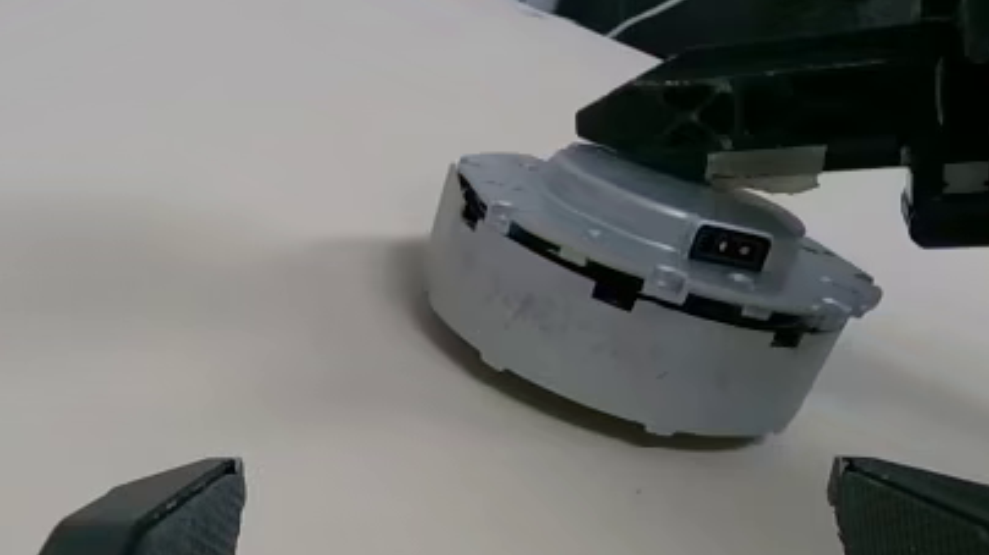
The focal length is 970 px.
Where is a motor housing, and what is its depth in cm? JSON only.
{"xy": [623, 323], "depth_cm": 19.4}
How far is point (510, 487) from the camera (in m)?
0.19
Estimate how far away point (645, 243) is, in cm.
19.1
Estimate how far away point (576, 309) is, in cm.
19.6
